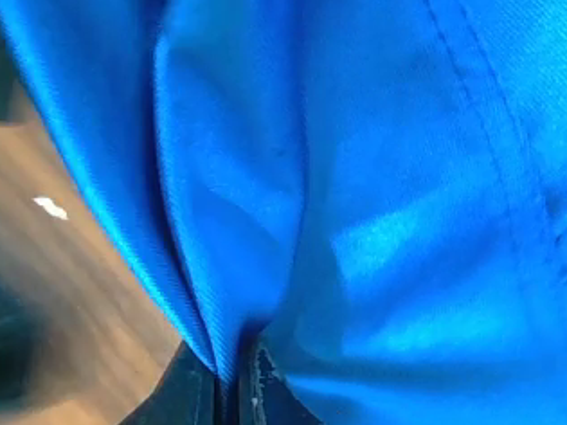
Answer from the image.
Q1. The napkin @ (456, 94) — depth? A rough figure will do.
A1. 12cm

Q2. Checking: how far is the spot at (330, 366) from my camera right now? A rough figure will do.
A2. 14cm

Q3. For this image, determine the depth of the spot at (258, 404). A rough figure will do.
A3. 10cm

